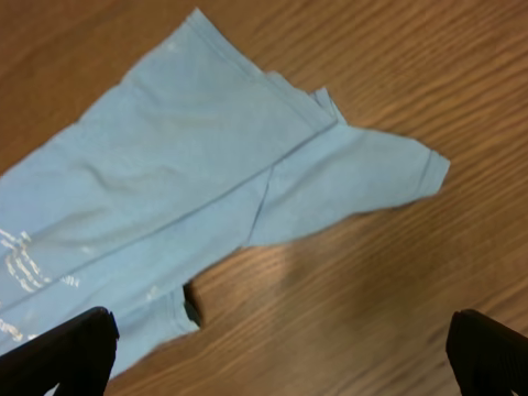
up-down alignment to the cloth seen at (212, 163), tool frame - down: 2.7 cm
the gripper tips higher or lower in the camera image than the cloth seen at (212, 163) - lower
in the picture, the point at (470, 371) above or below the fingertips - below
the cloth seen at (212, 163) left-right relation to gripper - left
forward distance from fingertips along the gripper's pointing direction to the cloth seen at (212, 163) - 20.9 cm
